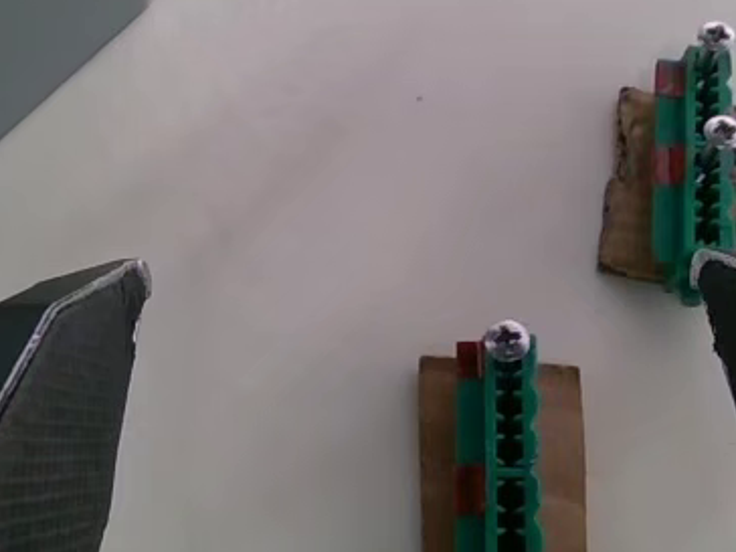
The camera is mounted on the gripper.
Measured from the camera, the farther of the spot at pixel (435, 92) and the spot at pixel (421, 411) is the spot at pixel (435, 92).
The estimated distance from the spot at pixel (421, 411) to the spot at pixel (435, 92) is 0.064 m.
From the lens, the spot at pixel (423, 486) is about 0.127 m away.
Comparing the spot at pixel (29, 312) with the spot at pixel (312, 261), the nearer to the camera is the spot at pixel (29, 312).
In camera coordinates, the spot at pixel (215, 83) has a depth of 0.160 m.
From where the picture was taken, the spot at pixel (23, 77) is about 0.152 m away.
